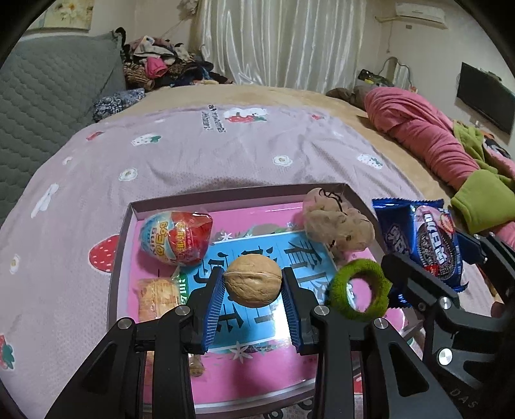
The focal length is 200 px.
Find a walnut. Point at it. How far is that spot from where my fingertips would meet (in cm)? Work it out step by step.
Where the fingertips would meet: at (254, 272), depth ~ 13.1 cm
Walnut: at (253, 279), depth ~ 10.5 cm
Ahead = object depth - fingertip depth = 10.5 - 13.1 = -2.6 cm
Right of the fingertips ~ -0.1 cm
Down from the fingertips ~ -0.3 cm
Total distance = sqrt(ahead**2 + right**2 + down**2) = sqrt((-2.6)**2 + (-0.1)**2 + (-0.3)**2) = 2.6 cm
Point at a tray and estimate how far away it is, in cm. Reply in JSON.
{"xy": [124, 232], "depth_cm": 18.7}
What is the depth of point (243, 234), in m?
0.232
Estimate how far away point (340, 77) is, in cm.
210.0
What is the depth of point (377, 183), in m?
0.337
